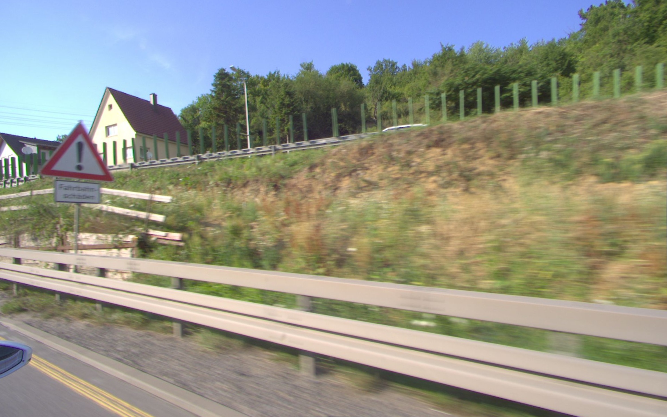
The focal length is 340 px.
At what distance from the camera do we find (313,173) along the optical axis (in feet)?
40.1

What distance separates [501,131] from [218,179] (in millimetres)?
10487

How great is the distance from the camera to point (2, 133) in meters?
44.4

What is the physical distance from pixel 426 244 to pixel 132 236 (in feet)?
22.6

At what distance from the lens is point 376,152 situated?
460 inches

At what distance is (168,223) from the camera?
9.12 meters

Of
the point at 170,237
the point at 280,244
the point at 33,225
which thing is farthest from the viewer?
the point at 33,225

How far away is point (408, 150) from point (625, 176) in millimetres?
5452

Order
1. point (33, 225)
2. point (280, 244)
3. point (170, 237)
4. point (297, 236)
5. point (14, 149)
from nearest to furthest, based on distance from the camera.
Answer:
point (297, 236)
point (280, 244)
point (170, 237)
point (33, 225)
point (14, 149)

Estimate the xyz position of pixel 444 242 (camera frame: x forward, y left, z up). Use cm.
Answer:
(573, -185, -44)

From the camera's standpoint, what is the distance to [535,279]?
15.6ft

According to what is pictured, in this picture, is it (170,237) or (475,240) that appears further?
(170,237)

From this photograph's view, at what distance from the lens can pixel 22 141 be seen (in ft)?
147

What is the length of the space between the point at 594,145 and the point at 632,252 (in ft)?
17.1

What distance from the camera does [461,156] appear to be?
10.1 metres

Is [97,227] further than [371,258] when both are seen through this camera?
Yes

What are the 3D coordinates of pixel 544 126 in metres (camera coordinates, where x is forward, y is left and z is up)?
(9.88, -6.11, 2.46)

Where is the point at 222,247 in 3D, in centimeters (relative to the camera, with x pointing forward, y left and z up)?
(749, 245, -69)

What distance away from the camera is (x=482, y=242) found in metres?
5.64

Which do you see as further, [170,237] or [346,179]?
[346,179]

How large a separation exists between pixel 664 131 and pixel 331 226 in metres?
8.46

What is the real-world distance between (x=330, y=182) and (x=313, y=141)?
4241 mm

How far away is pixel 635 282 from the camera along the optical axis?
4.29 m
